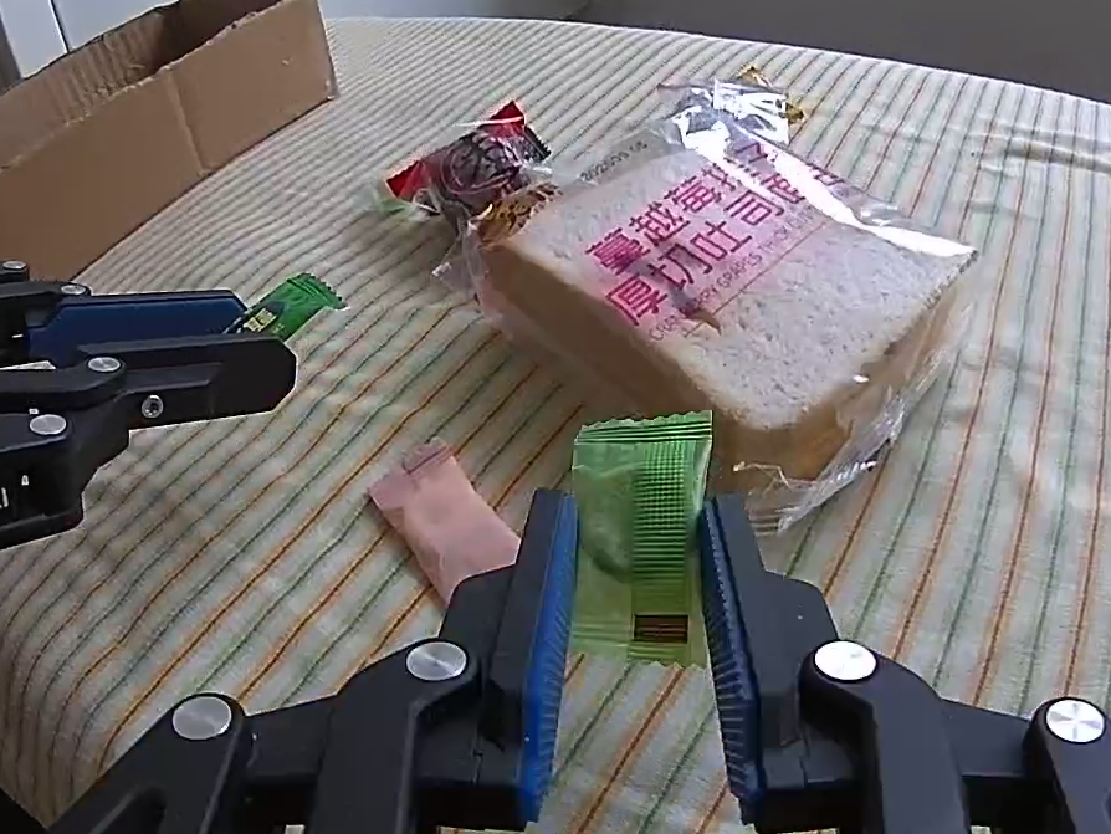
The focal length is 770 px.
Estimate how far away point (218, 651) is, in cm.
13.9
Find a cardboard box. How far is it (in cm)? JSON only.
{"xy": [109, 132], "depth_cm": 26.3}
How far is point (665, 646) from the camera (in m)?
0.117
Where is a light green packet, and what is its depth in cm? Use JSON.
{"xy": [634, 475], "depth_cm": 12.6}
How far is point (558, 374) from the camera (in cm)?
19.7
